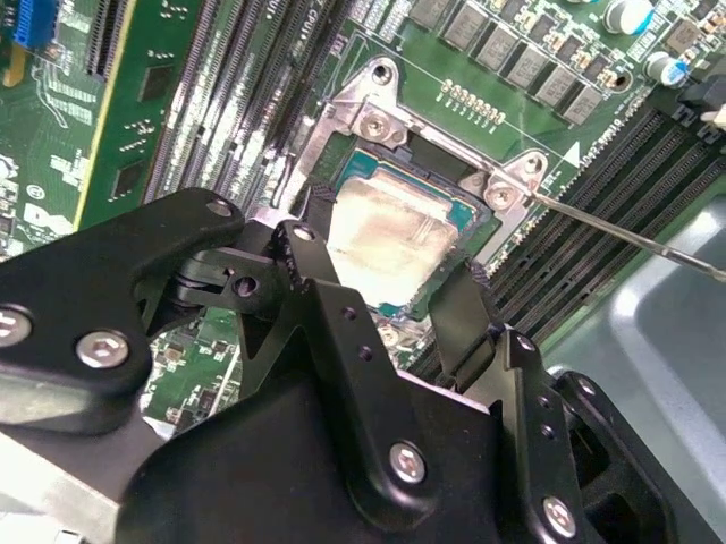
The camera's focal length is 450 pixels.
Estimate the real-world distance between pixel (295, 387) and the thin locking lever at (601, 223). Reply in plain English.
Pixel (295, 387) and the thin locking lever at (601, 223) are 3.5in apart.
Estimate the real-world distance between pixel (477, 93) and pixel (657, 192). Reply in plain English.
Pixel (477, 93) and pixel (657, 192) are 2.8in apart.
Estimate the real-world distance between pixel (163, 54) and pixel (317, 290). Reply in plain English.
Pixel (163, 54) and pixel (317, 290) are 2.9in apart.
